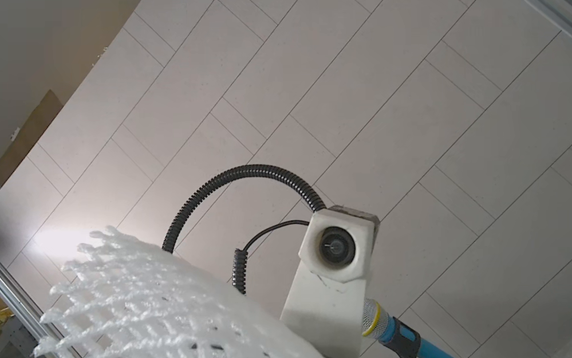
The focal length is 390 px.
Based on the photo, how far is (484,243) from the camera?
705 millimetres

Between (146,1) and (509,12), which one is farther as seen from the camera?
(146,1)

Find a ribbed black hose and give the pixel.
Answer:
[248, 169]

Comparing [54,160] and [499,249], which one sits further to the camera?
[54,160]

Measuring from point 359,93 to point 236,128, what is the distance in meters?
0.235

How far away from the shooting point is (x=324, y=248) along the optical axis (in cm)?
23.8

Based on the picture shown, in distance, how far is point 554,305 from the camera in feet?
2.241

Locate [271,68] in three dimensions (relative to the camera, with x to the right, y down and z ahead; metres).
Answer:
(-0.036, -0.191, 0.764)

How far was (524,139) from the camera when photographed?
71.1 centimetres

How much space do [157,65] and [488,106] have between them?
61.3 centimetres

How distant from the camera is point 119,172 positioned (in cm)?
78.0

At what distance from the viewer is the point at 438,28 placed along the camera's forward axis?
73.4cm

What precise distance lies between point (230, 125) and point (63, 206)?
1.330 feet

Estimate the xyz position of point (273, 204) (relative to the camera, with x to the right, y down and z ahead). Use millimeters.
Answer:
(-29, 49, 746)

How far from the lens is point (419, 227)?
0.717m

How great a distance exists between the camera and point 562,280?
27.04 inches

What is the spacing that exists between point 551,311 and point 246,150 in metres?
0.575

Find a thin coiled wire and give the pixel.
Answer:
[238, 273]

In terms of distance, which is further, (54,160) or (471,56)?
(54,160)
